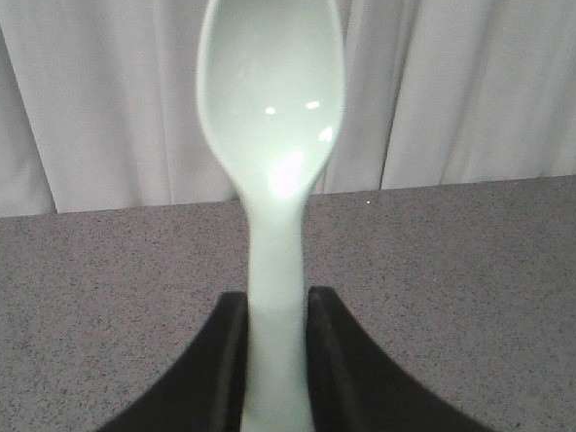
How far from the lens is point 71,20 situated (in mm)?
552

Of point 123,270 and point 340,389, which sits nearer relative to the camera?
point 340,389

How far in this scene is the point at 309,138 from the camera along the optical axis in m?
0.124

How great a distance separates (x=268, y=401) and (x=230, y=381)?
0.084 ft

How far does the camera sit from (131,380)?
50.4 cm

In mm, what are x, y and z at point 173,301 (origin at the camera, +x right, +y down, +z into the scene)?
(-140, 104, 588)

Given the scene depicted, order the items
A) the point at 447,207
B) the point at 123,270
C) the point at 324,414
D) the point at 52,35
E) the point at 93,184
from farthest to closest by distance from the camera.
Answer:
the point at 447,207 > the point at 93,184 > the point at 123,270 > the point at 52,35 > the point at 324,414

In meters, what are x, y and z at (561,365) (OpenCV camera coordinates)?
(0.293, 0.160, 0.533)

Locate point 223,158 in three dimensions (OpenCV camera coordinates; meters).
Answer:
(-0.016, -0.014, 0.120)

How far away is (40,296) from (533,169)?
76.4 cm

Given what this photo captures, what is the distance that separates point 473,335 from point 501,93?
1.228 feet

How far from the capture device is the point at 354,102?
670 mm

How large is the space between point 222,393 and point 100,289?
573 millimetres

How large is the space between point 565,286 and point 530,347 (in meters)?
0.123

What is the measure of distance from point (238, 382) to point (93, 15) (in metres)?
0.588

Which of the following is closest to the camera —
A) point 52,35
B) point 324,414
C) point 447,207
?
point 324,414

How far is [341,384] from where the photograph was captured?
77 millimetres

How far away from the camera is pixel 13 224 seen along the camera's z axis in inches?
27.16

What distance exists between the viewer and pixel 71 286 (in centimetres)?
60.1

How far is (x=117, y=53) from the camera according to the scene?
1.944 feet

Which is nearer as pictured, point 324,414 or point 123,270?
point 324,414

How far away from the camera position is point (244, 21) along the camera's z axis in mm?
122

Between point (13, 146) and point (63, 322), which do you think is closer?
point (63, 322)
